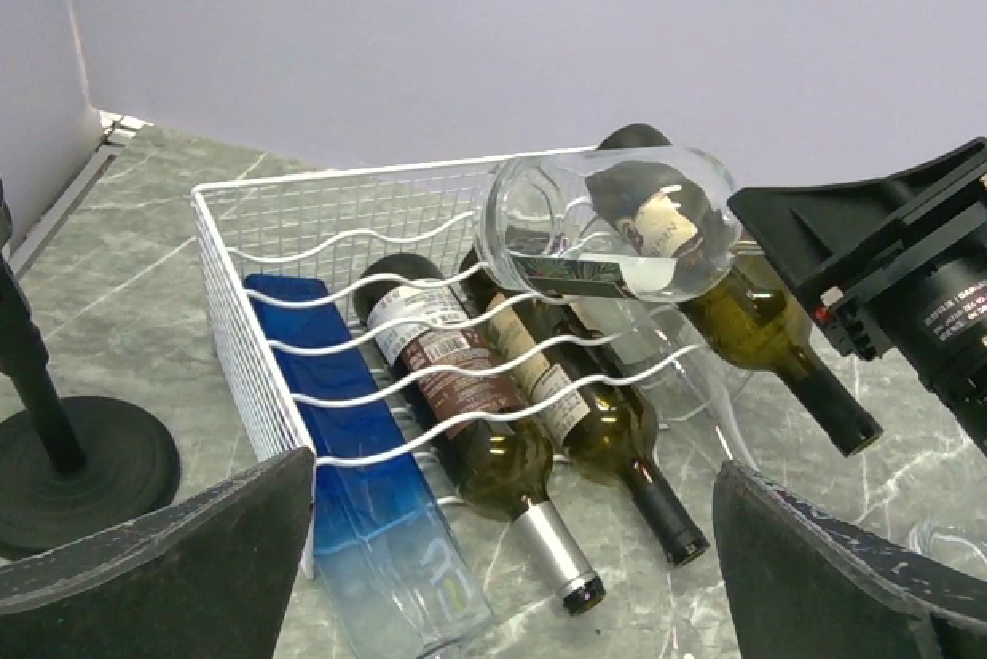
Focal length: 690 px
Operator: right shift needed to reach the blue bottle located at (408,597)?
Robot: No
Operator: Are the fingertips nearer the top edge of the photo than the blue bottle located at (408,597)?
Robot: Yes
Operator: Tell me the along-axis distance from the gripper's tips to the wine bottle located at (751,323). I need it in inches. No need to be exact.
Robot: 10in
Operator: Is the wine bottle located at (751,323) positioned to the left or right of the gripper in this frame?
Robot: Right
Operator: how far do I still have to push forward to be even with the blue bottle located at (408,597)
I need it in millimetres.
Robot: 63mm
